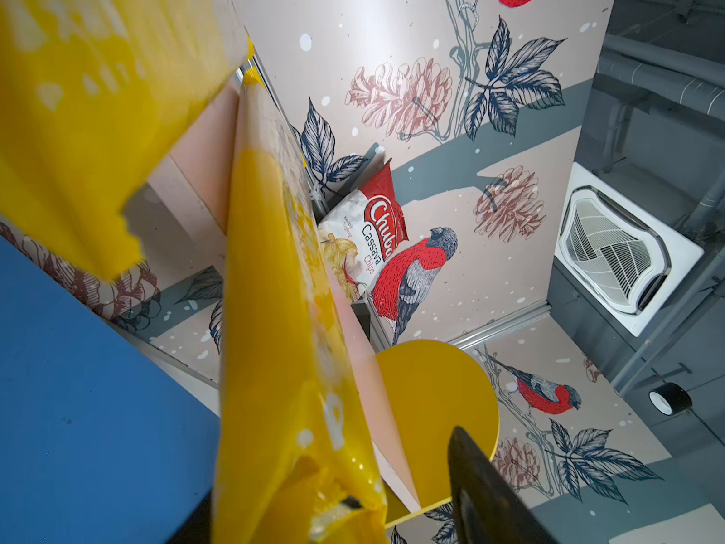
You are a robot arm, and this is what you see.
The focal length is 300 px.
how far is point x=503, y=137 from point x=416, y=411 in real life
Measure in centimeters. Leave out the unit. 47.0
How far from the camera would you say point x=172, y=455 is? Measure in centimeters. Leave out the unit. 37.9
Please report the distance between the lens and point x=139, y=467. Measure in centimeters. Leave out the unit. 33.4
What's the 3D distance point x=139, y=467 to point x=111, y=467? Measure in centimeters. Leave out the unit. 3.4
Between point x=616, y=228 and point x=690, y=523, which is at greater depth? point x=616, y=228
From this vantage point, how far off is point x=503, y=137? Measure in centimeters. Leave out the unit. 56.1
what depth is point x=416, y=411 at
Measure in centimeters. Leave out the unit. 40.3
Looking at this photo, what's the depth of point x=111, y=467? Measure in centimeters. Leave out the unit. 30.6
